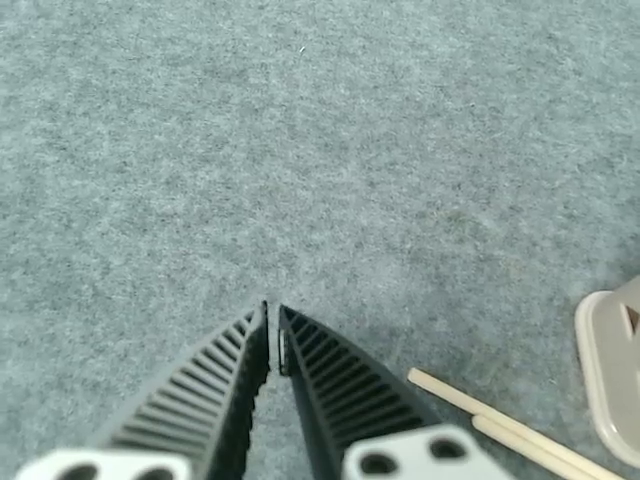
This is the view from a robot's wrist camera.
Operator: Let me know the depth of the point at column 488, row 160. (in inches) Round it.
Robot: The range from the camera to the point at column 488, row 160 is 9 inches.
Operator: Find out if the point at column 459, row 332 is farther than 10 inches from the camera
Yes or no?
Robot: No
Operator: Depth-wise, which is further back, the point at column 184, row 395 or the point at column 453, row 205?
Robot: Of the point at column 184, row 395 and the point at column 453, row 205, the one farther from the camera is the point at column 453, row 205.
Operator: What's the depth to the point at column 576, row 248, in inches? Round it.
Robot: The camera depth at the point at column 576, row 248 is 9 inches.
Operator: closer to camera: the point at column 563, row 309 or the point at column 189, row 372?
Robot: In the depth comparison of the point at column 563, row 309 and the point at column 189, row 372, the closer one is the point at column 189, row 372.
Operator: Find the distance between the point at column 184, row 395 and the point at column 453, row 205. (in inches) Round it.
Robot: The real-world distance between the point at column 184, row 395 and the point at column 453, row 205 is approximately 7 inches.
